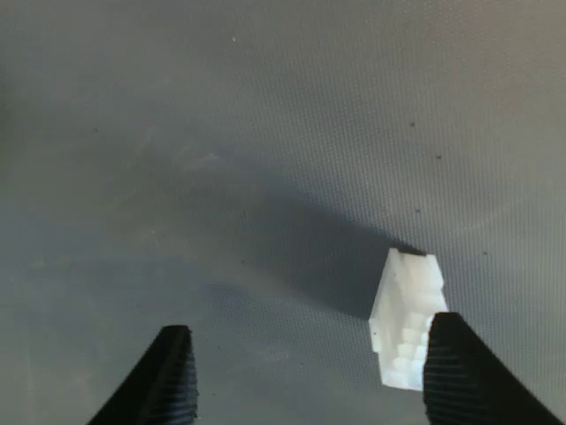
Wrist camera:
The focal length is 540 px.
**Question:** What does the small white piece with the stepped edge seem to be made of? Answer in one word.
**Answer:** Plastic

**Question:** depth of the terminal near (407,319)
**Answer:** About 121mm.

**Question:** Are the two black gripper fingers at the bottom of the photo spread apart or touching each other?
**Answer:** Spread apart

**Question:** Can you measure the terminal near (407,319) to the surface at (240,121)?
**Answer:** About 59mm.

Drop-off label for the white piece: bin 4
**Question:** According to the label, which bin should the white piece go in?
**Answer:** The white piece should go in bin 4.

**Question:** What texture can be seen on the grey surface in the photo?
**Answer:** The grey surface has a texture of fine, closely spaced lines.

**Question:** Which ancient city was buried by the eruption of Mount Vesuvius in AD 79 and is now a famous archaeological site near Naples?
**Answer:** The city was Pompeii.

